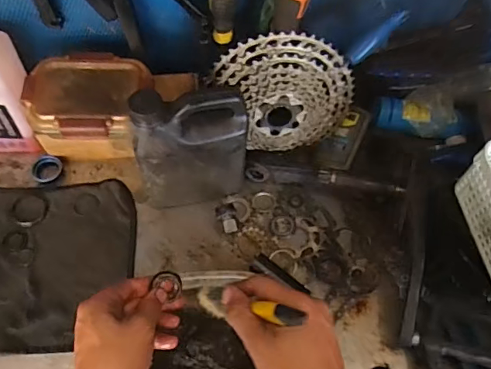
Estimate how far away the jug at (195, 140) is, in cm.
56.9
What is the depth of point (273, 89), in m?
0.58
